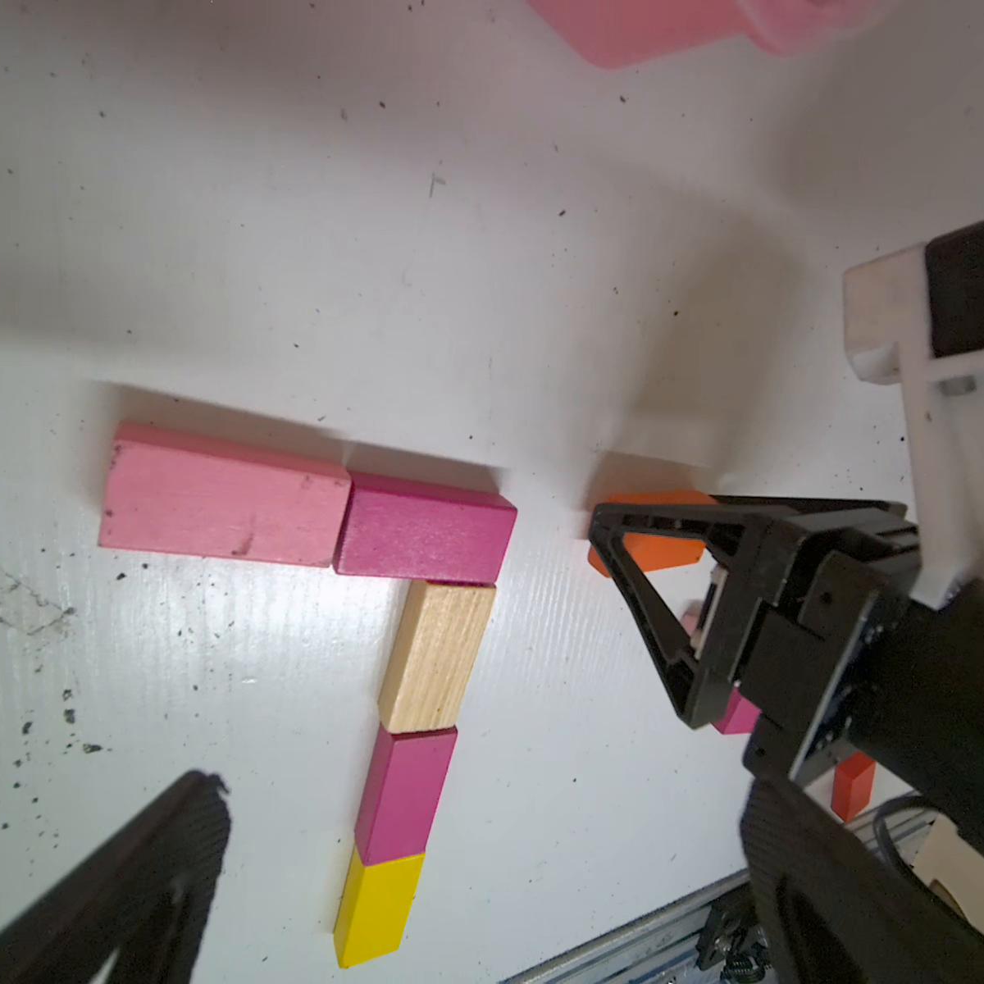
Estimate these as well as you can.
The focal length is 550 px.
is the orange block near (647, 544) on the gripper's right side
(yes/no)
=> Yes.
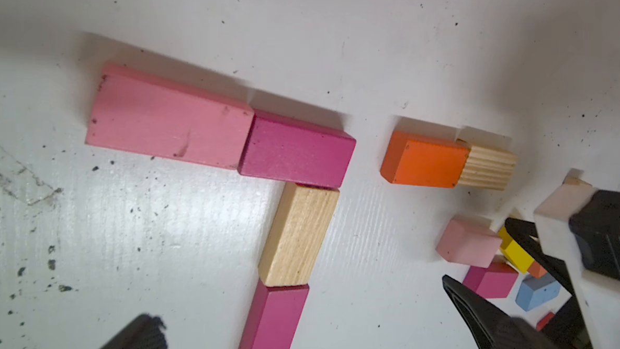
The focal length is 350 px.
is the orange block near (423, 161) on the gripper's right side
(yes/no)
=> Yes.
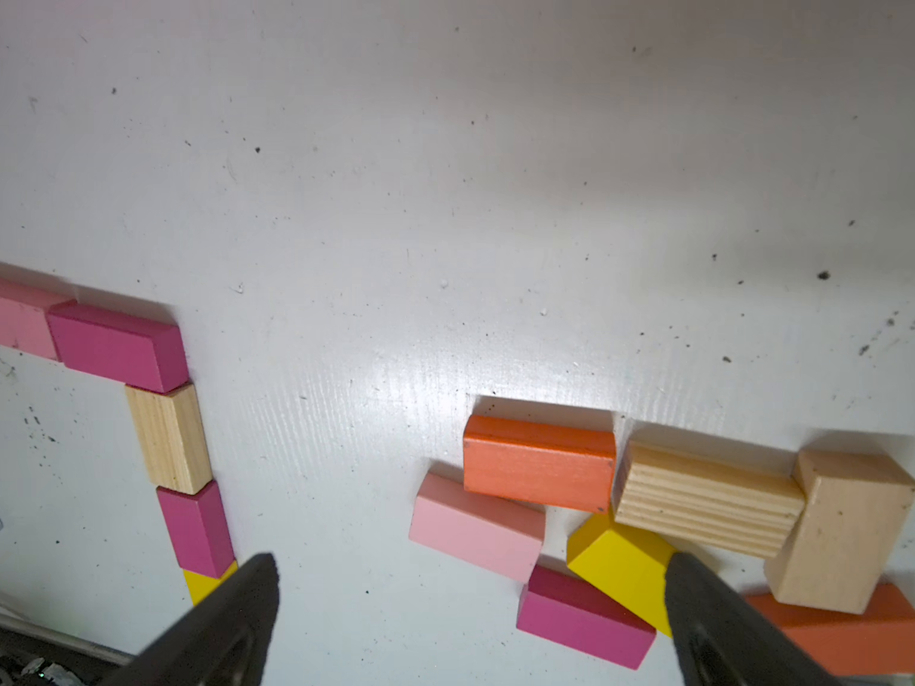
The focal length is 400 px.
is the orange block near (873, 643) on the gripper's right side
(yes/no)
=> Yes.
